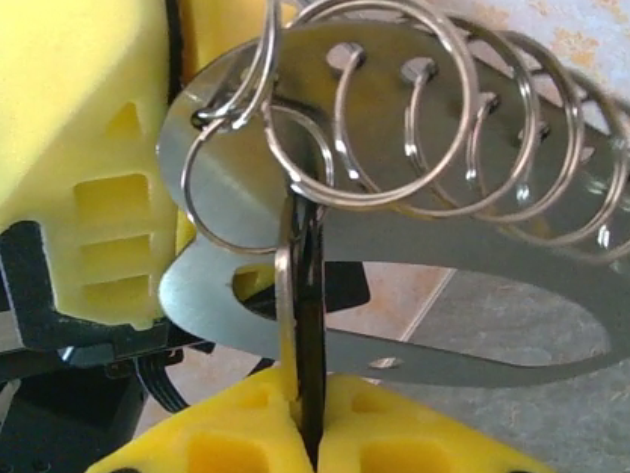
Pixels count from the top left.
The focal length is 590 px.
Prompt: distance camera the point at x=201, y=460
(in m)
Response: 0.073 meters

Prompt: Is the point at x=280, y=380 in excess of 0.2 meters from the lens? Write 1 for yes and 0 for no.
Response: 0

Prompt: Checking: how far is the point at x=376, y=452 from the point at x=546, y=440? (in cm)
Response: 49.3 centimeters

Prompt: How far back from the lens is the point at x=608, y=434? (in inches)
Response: 18.3 inches

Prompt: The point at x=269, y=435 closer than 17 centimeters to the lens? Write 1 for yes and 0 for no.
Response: 1

